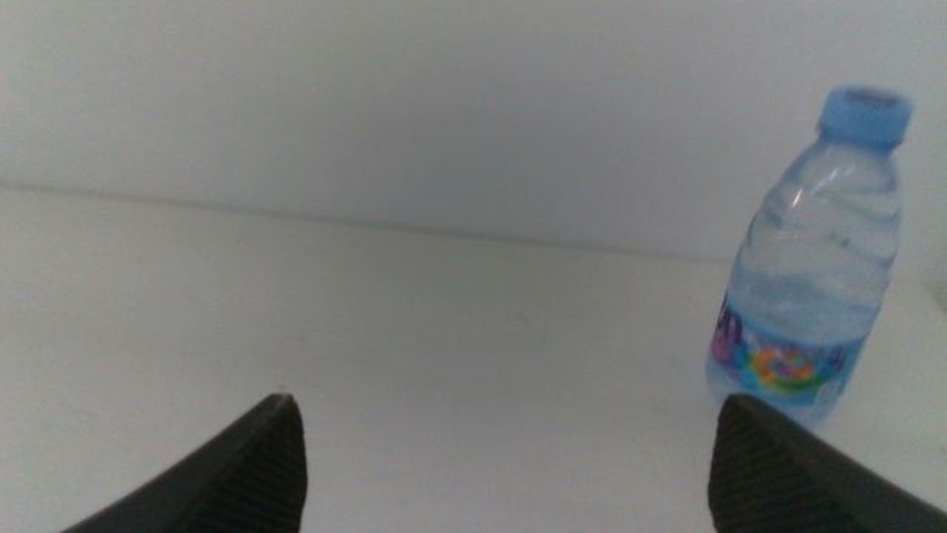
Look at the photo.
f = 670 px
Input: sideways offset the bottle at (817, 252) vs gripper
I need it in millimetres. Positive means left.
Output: -135
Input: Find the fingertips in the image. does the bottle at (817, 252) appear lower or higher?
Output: higher
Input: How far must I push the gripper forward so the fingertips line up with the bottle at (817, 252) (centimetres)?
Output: 16
